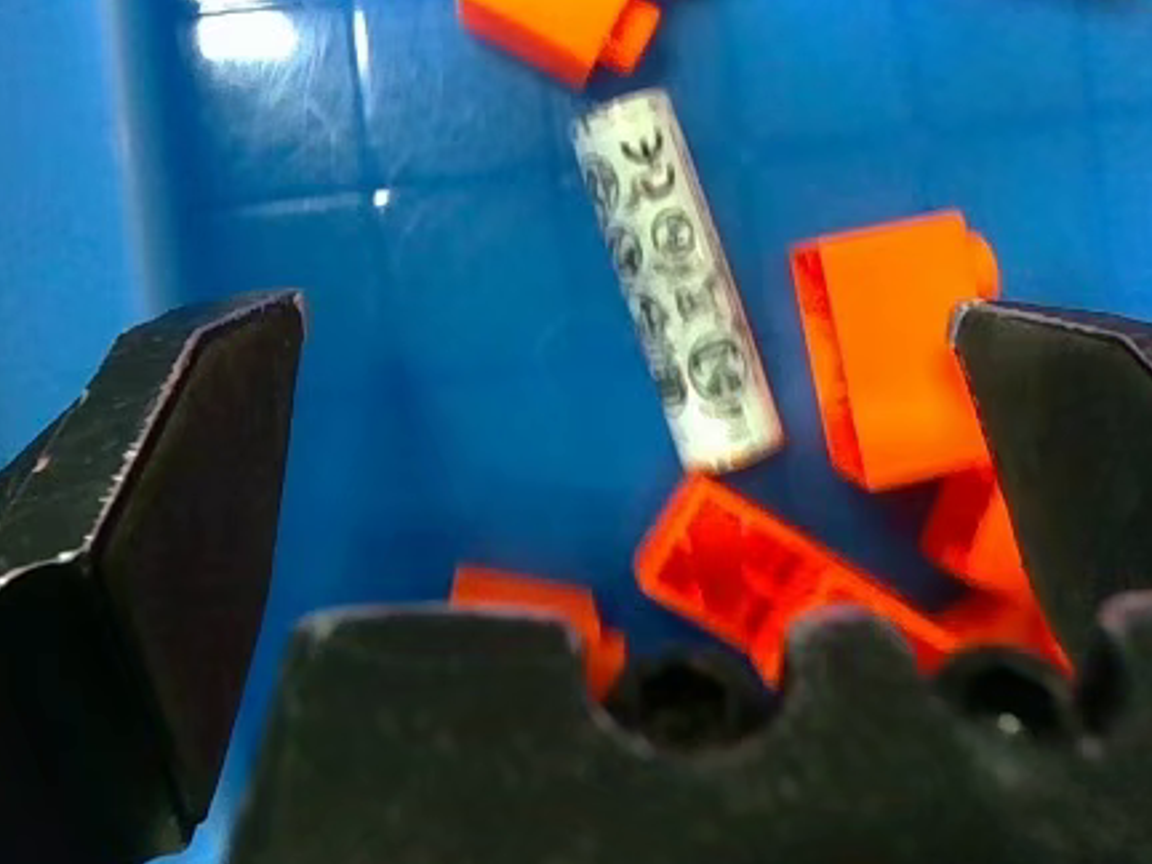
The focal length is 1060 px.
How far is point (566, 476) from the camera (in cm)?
13.7
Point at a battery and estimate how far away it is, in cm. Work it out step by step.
Location: (676, 281)
Edges: (614, 99), (739, 467)
Size in the image = sqrt((739 - 614)**2 + (467 - 99)**2) = 389 px
Physical size ~ 4.8 cm
Distance = focal length * physical size / size in the image = 1060 * 4.8 / 389 = 13.1 cm
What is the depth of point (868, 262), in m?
0.125
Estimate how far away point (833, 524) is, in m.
0.137
